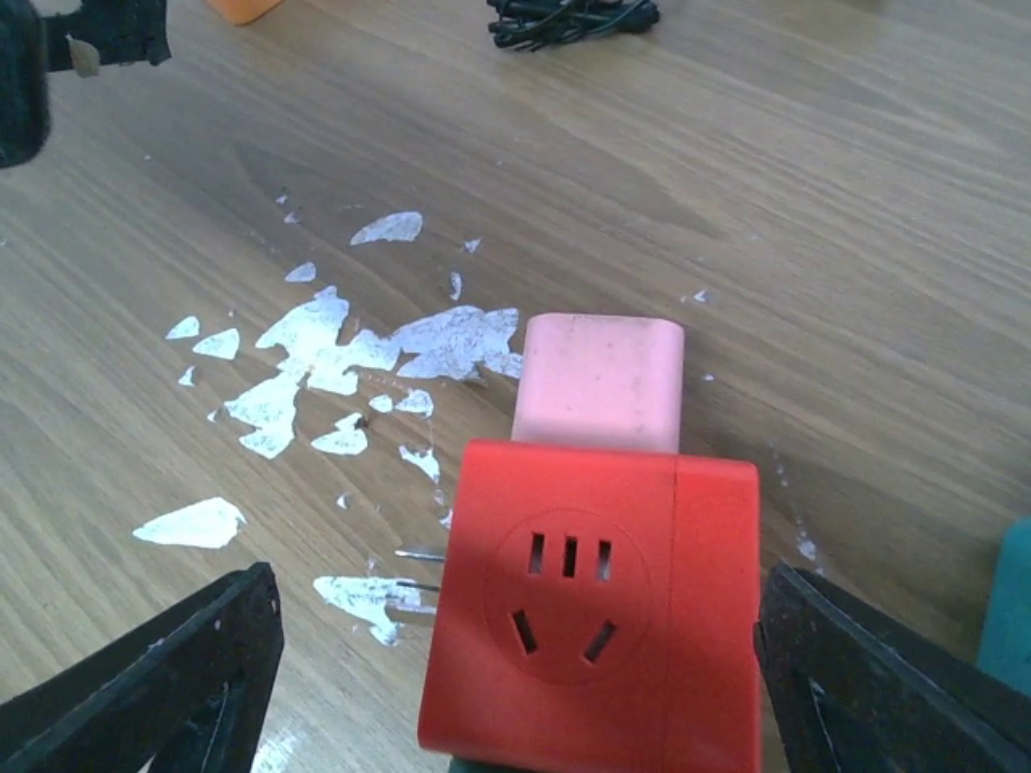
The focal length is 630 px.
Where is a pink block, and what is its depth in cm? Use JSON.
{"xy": [600, 385], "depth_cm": 15.7}
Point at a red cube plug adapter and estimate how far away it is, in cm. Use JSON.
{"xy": [588, 612], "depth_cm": 11.4}
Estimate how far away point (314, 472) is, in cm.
19.8
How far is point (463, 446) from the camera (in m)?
0.194
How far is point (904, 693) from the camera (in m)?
0.062
